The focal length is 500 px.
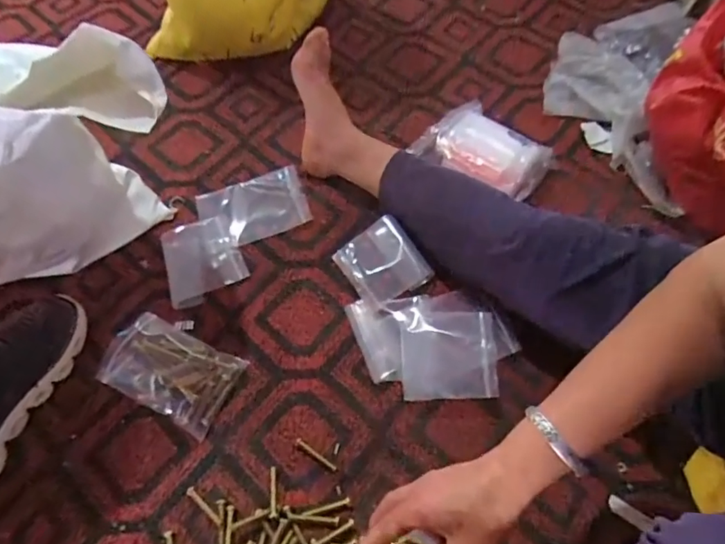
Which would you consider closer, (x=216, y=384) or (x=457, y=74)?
(x=216, y=384)

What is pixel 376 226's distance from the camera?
658 mm

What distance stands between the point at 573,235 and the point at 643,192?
0.253 meters

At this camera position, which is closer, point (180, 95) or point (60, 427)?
point (60, 427)

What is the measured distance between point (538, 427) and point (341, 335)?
297mm

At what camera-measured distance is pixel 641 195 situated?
0.679 meters

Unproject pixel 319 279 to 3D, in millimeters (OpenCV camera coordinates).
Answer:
(-54, 10, 641)

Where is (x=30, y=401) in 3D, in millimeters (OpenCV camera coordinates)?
(-376, 147, 586)

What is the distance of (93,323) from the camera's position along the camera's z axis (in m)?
0.623

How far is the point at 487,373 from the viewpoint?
557mm

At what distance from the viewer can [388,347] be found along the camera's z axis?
60.2 centimetres

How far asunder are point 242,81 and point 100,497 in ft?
2.037

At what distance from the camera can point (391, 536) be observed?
1.209 ft

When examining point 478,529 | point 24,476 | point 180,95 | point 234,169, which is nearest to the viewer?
point 478,529

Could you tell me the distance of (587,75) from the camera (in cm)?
76.9

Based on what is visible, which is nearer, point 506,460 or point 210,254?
point 506,460

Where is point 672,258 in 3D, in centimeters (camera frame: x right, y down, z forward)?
(30.6, -1.3, 47.7)

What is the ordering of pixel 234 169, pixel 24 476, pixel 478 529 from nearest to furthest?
pixel 478 529, pixel 24 476, pixel 234 169

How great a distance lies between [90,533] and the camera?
53.6cm

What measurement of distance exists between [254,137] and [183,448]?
0.445 metres

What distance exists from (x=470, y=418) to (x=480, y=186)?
27.8 centimetres

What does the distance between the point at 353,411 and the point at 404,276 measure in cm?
17.5

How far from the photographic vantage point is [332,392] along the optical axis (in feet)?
1.906
